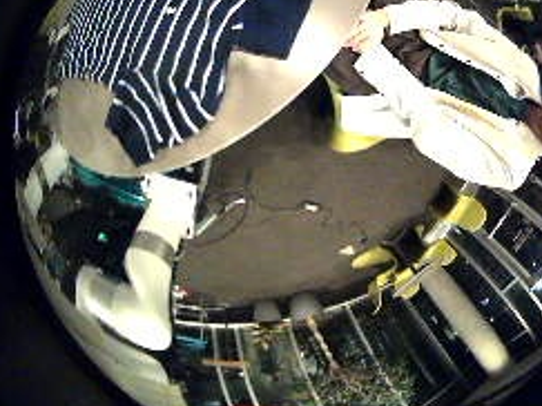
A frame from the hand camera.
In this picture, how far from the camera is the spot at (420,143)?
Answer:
0.31 metres.
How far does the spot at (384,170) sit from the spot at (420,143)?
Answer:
1.16 metres.
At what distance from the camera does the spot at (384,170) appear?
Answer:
1.28 metres.
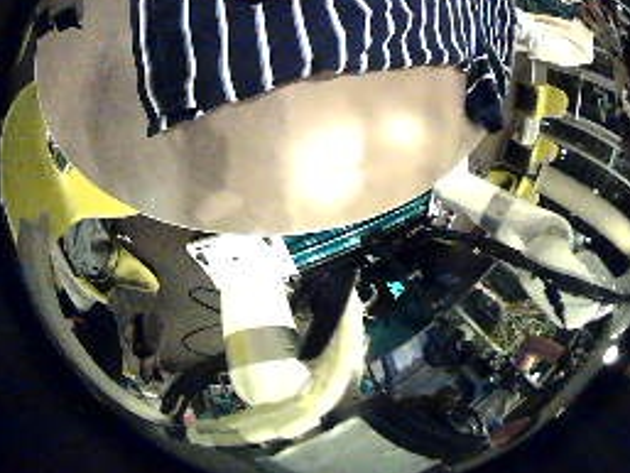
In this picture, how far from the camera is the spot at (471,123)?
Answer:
0.20 metres.
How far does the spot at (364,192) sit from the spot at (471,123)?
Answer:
0.23 metres.
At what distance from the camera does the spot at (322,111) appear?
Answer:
0.13 metres.
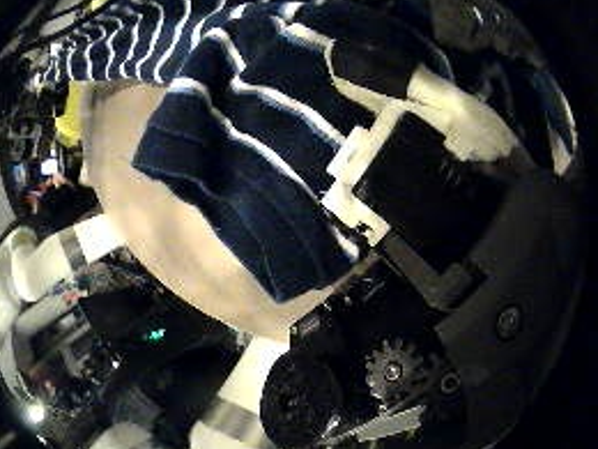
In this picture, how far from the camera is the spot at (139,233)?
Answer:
0.16 metres.
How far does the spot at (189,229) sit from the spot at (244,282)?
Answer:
0.06 metres.
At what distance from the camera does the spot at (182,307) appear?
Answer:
0.30 metres.
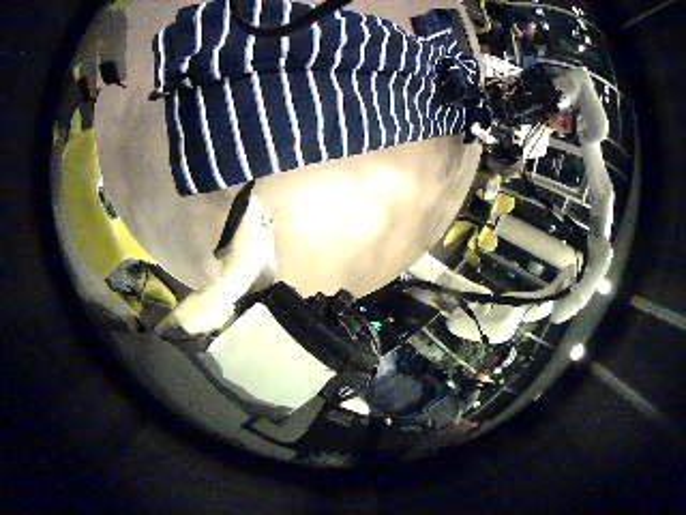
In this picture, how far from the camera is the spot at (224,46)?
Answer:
0.09 metres.
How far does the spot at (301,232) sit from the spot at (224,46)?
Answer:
0.22 metres.
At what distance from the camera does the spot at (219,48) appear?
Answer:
0.09 metres.
